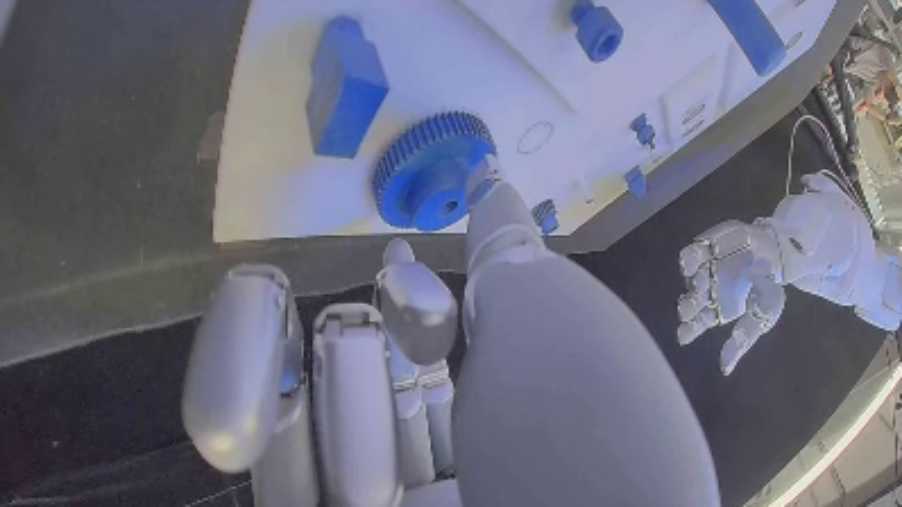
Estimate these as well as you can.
* **the blue block at pixel (350, 87) ↔ the blue toothed plastic gear at pixel (418, 182) distance:** 6.3cm
* **measured depth of the blue toothed plastic gear at pixel (418, 182):** 12.0cm
* **length estimate for the blue block at pixel (350, 87):** 2.9cm
